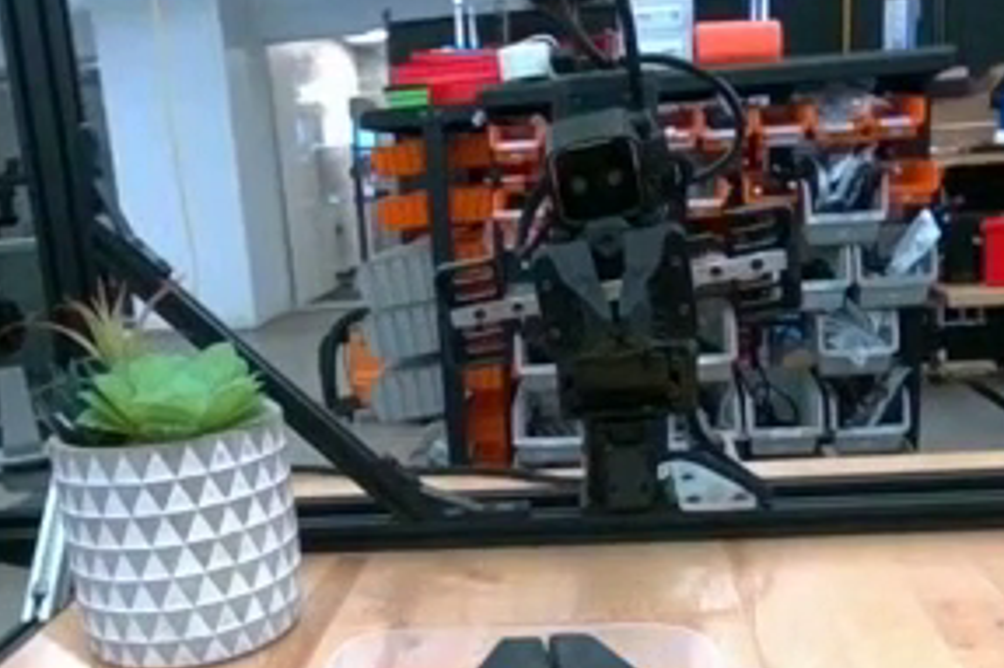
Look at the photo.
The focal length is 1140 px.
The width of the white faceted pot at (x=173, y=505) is 12.5 cm.
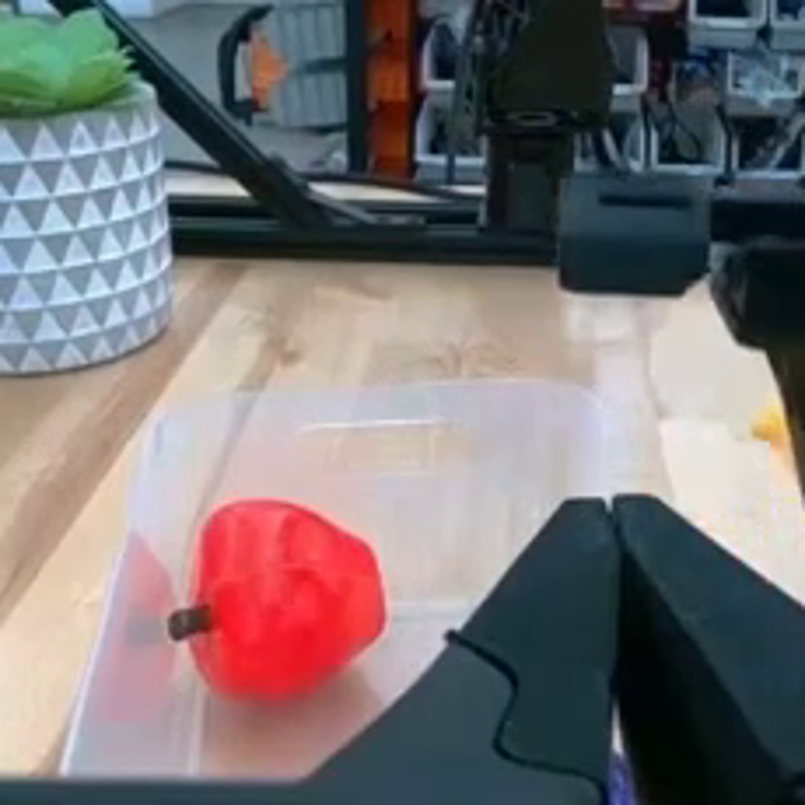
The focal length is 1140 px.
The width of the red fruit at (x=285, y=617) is 5.7 cm.
